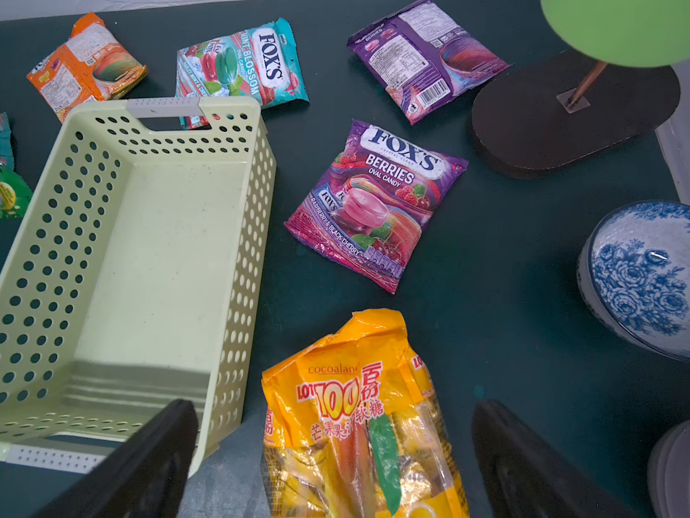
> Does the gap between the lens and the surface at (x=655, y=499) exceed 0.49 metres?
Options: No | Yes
No
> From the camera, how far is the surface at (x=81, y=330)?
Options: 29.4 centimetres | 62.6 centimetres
29.4 centimetres
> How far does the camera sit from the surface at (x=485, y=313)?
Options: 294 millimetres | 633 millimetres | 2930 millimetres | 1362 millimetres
294 millimetres
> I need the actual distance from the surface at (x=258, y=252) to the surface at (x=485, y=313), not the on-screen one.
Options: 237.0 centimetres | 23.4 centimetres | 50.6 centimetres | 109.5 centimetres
23.4 centimetres
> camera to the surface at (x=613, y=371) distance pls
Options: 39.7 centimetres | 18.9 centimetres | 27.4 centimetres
27.4 centimetres
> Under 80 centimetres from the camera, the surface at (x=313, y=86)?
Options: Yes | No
Yes
